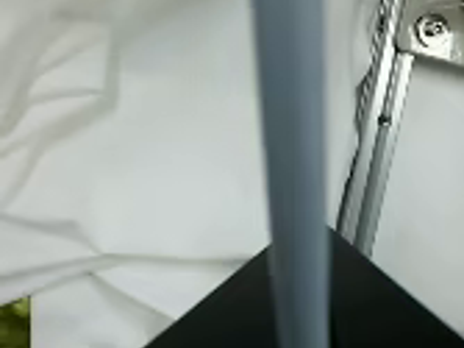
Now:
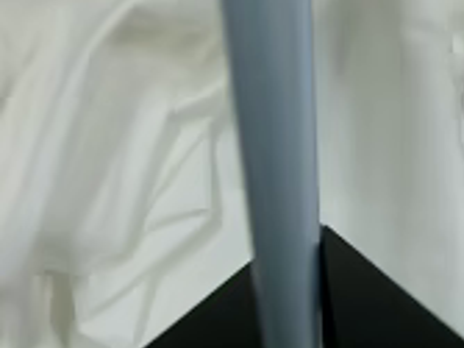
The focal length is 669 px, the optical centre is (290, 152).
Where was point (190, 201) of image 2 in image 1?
[84, 78]
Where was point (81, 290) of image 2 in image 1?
out of view
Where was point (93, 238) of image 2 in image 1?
out of view
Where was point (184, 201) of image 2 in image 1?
[79, 77]
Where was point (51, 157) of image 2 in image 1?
out of view
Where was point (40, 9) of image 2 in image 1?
out of view
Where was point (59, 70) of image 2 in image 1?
out of view
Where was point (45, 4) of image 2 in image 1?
out of view
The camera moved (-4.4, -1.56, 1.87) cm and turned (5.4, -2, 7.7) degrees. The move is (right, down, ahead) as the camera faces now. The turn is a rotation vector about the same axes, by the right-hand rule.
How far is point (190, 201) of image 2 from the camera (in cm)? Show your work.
Same point in image 1: (84, 78)
Lens distortion: small
Without the rotation = (84, 78) rotated by (-5.4, 2, -7.7) degrees = (106, 168)
Parallax in x = 106 − 190 = -84 px
Pixels from centre = 106 − 290 = -184 px
Depth = (focal length × move right − pixels from centre × move ahead) / parallax = (669 × (-4.4) − (-184) × 1.87) / (-84) = (-2943.6 − (-344.08)) / (-84) = -2599.52 / (-84) = 30.9 cm
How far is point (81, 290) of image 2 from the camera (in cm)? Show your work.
Same point in image 1: out of view, so can't triangulate
Estimated depth ≈ 29.5 cm
